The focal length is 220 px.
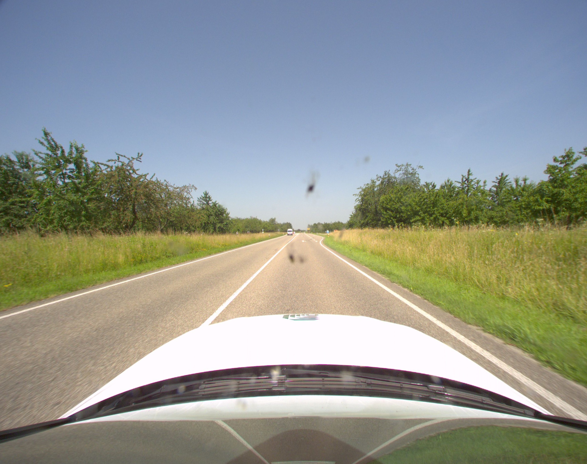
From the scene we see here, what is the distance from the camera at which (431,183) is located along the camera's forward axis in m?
40.5

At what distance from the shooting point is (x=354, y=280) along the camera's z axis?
22.4 ft

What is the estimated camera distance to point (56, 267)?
7660 mm

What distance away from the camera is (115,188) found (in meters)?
21.4

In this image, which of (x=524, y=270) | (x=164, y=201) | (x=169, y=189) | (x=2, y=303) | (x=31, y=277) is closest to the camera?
(x=2, y=303)

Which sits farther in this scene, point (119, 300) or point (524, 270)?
point (524, 270)

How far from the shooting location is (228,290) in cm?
577

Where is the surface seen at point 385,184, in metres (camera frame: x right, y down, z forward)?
(15.89, -8.27, 39.69)

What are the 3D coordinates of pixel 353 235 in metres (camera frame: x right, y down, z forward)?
(6.53, 0.55, 25.76)

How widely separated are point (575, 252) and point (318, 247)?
16307 millimetres

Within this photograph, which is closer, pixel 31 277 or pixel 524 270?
pixel 524 270

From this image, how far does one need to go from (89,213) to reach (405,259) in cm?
2204

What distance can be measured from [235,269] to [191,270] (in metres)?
1.72

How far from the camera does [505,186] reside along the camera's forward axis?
34.4 meters

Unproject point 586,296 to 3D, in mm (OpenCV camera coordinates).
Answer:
(5231, 1179, 3974)

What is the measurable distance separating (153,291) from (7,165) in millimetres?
30361

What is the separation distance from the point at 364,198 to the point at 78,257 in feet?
129

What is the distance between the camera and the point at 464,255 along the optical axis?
7.51 metres

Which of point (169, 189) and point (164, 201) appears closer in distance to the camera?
point (164, 201)

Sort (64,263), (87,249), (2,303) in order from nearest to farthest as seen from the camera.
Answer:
(2,303) → (64,263) → (87,249)

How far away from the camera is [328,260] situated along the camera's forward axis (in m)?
11.7

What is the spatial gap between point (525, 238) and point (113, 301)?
449 inches

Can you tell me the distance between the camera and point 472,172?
1323 inches
